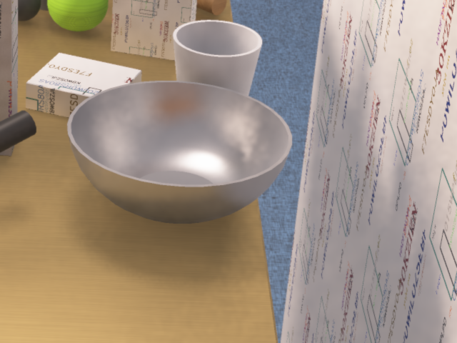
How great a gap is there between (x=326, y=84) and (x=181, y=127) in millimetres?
549

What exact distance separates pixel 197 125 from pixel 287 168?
1.55 meters

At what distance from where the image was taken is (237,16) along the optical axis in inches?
133.28

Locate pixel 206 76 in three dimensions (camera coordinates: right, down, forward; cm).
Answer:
(-1.9, -8.4, 116.7)

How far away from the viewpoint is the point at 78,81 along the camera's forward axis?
1.22 metres

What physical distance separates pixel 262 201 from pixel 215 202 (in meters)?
1.57

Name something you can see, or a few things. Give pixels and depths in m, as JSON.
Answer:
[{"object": "box", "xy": [73, 83], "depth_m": 1.218}]

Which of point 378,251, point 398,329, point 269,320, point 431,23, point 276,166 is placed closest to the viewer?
point 269,320

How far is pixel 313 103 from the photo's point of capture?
70.02 inches

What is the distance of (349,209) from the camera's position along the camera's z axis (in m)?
1.48

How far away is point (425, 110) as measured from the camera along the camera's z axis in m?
1.13

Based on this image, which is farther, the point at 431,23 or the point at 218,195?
the point at 431,23

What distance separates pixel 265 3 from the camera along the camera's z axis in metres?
3.47

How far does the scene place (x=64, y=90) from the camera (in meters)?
1.20

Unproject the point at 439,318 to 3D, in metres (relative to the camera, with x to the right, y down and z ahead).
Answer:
(0.169, 0.117, 1.053)

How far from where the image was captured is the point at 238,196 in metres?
1.02

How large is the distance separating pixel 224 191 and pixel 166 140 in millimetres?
159

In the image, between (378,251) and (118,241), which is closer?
(118,241)
